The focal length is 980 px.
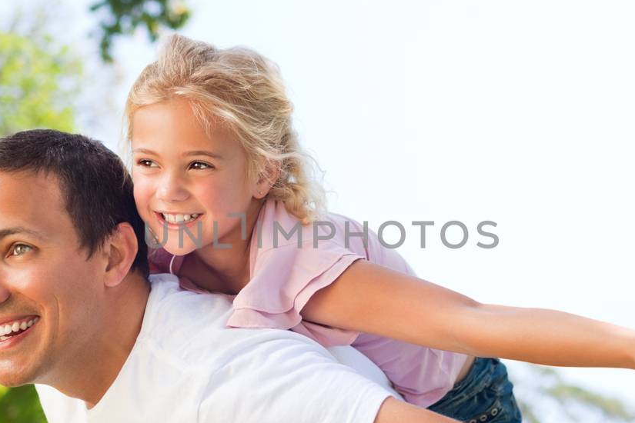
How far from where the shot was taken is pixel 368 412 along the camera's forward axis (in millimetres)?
1757

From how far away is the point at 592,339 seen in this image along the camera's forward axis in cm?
199

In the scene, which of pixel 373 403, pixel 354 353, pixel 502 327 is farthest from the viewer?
pixel 354 353

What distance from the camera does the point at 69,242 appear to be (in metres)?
2.29

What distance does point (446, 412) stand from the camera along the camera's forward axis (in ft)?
9.38

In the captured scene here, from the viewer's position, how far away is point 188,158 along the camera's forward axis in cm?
268

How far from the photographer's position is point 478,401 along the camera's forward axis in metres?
2.93

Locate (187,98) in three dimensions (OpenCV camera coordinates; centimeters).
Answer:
(-35, -31, 268)

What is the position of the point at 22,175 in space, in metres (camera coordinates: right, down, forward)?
(-0.69, -0.08, 2.30)

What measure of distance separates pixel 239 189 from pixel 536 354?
1001 mm

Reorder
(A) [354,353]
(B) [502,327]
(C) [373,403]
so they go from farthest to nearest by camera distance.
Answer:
1. (A) [354,353]
2. (B) [502,327]
3. (C) [373,403]

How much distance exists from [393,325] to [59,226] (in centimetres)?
81

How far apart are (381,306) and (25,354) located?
0.81m

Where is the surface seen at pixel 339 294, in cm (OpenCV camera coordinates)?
(5, 20, 236)

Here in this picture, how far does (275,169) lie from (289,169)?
54 mm

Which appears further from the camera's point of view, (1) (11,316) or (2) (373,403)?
(1) (11,316)

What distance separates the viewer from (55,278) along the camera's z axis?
2223 millimetres

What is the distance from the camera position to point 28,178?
230cm

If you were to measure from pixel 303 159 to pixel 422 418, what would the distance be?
4.18ft

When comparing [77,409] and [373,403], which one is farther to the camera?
[77,409]

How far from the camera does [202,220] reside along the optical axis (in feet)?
8.59

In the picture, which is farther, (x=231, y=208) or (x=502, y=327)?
(x=231, y=208)

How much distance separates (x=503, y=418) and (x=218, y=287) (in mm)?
987
